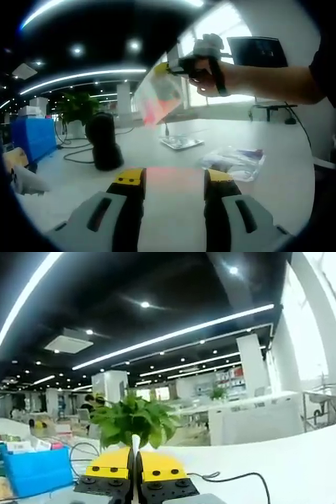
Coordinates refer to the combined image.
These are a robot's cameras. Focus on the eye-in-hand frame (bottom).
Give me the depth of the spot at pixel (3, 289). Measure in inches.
About 62.4 in.
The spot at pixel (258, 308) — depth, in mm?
About 3315 mm.
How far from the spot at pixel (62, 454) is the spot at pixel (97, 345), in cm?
About 416.0 cm.
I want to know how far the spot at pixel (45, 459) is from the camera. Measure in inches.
About 16.2 in.
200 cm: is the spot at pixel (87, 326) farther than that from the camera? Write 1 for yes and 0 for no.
1
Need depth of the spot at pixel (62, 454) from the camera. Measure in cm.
About 47.9 cm.
